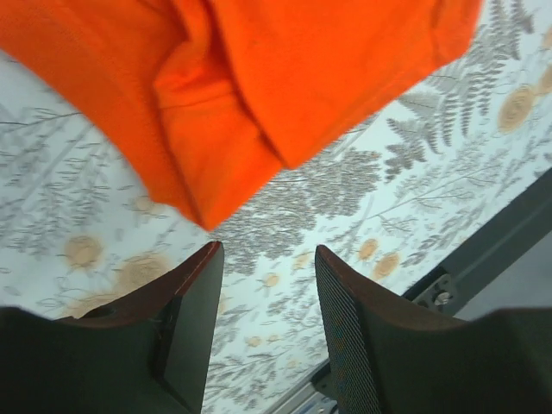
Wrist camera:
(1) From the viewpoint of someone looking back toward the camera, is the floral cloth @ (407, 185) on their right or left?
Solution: Left.
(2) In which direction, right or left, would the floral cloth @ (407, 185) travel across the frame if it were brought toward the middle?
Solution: Left.
